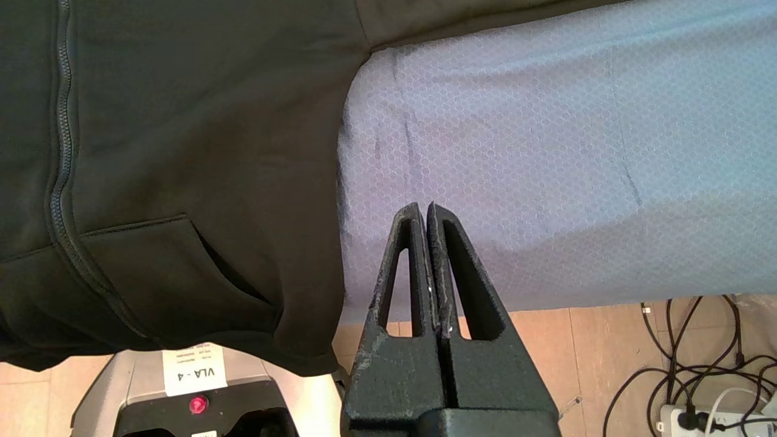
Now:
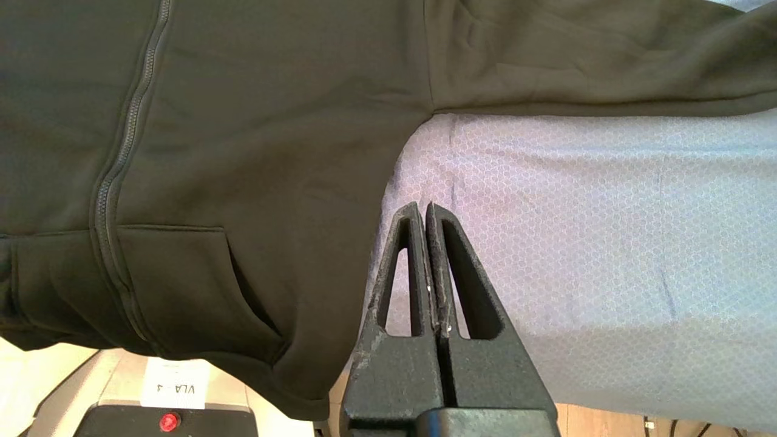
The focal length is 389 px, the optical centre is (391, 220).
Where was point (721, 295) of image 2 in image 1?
[683, 175]
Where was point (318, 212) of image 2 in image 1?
[276, 178]
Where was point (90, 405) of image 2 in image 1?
[120, 406]
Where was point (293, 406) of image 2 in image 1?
[302, 365]
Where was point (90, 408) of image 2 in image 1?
[121, 408]
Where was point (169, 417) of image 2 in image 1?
[196, 401]
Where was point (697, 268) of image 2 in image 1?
[658, 154]
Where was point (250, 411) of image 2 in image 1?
[271, 379]
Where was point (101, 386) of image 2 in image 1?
[126, 387]
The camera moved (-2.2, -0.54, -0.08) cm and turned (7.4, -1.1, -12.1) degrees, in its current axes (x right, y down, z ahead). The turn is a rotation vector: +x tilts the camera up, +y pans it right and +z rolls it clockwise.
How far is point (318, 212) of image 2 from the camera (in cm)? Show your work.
In image 1: (276, 178)
Lens distortion: small
Without the rotation = (276, 178) rotated by (-7.4, 1.1, 12.1) degrees = (291, 206)
Shift in x = 291 - 318 = -27 px
Pixels from centre = 291 - 391 = -100 px
Depth = (focal length * move right - pixels from centre * move ahead) / shift = (389 * (-2.2) - (-100) * (-0.08)) / (-27) = (-855.8 - 8) / (-27) = -863.8 / (-27) = 32.0 cm
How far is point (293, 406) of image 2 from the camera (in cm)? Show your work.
In image 1: (302, 365)
Lens distortion: small
Without the rotation = (302, 365) rotated by (-7.4, 1.1, 12.1) degrees = (270, 401)
Shift in x = 270 - 293 = -23 px
Pixels from centre = 270 - 391 = -121 px
Depth = (focal length * move right - pixels from centre * move ahead) / shift = (389 * (-2.2) - (-121) * (-0.08)) / (-23) = (-855.8 - 9.68) / (-23) = -865.48 / (-23) = 37.6 cm
